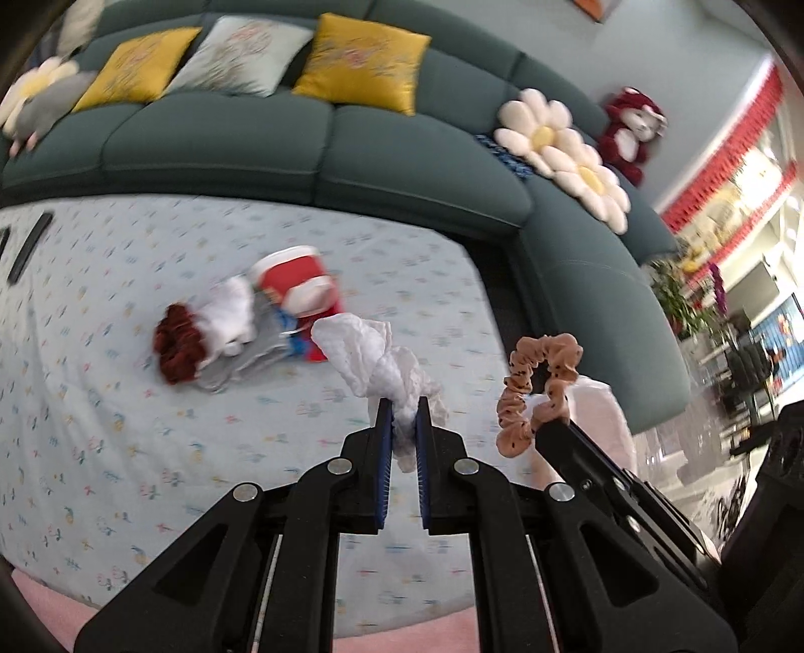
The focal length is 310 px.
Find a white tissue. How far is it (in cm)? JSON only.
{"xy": [375, 368], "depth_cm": 12.4}
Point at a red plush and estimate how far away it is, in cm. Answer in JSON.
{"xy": [618, 143], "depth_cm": 124.2}
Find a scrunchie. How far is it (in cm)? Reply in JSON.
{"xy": [562, 352], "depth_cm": 14.3}
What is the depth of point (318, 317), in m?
0.336
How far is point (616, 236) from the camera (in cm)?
111.4
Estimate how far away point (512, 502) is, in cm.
6.3
